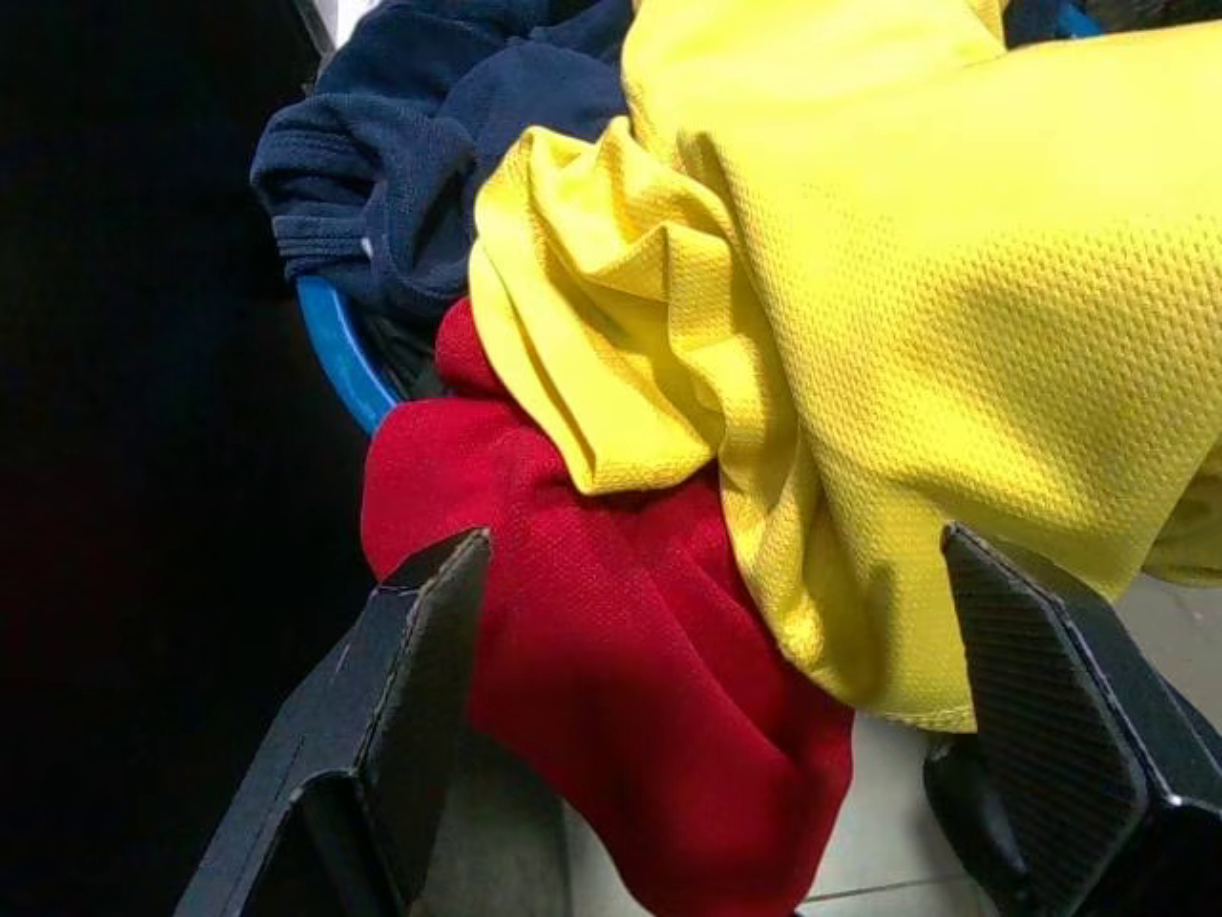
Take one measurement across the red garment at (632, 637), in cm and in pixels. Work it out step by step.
True size ≈ 15.6 cm
Edge pixels: (413, 404), (825, 842)
Size in the image = sqrt((825 - 413)^2 + (842 - 404)^2) = 601 px
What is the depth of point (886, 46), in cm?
19.8
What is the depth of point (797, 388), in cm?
14.0
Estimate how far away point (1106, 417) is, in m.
0.110
